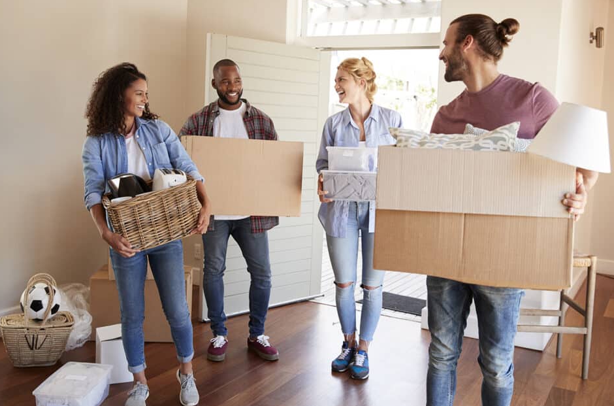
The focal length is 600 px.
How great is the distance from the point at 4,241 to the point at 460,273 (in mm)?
2782

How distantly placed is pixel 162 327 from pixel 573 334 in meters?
2.50

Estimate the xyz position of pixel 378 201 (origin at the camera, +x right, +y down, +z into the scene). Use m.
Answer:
(0.19, 0.00, 1.62)

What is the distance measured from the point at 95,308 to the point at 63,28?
67.7 inches

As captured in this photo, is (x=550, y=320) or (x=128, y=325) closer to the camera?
(x=128, y=325)

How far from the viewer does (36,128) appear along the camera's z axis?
352cm

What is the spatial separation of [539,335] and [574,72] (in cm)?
172

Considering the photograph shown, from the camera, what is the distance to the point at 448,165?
1561 mm

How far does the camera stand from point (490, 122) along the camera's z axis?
1755 mm

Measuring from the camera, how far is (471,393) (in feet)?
8.90

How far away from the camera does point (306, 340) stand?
338cm

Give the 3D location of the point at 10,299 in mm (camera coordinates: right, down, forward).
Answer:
(-1709, 554, 3451)

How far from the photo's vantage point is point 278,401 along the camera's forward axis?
260 cm

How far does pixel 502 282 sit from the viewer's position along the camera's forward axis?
5.17ft

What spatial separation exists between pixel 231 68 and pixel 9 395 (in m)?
1.78

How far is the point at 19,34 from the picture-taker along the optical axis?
132 inches

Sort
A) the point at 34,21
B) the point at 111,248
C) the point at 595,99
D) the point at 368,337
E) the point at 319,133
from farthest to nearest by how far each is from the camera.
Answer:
the point at 595,99 → the point at 319,133 → the point at 34,21 → the point at 368,337 → the point at 111,248

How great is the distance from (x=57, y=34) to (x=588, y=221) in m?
4.68

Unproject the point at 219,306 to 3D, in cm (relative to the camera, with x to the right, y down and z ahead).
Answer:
(-46, 54, 313)

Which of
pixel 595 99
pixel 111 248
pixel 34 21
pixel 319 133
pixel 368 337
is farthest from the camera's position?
pixel 595 99

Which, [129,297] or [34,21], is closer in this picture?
[129,297]

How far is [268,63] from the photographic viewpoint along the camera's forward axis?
3912mm

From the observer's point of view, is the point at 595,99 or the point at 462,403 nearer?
the point at 462,403
